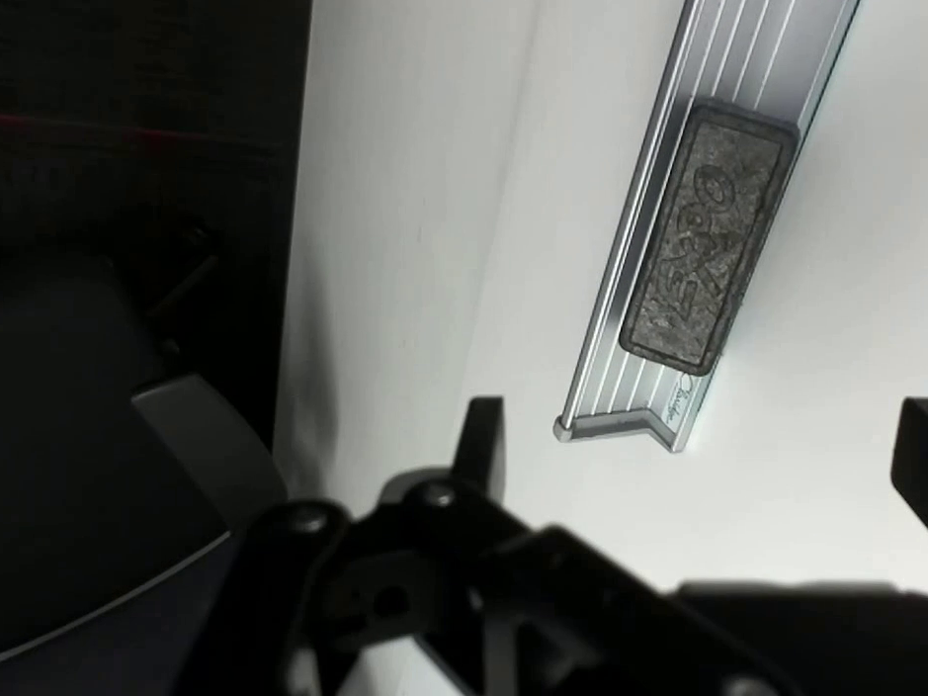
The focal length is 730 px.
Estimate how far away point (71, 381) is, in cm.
89.4
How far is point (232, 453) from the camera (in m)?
0.90
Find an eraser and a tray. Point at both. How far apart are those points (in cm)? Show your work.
Eraser: at (708, 242), depth ≈ 34.8 cm
Tray: at (616, 380), depth ≈ 41.8 cm
Offset in the image plane ≈ 8.0 cm
Depth offset = 41.8 − 34.8 = 7.0 cm
Straight-line distance = √(offset in the image plane² + depth offset²) = √(8.0² + 7.0²) = 10.6 cm
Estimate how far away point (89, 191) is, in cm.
129.0
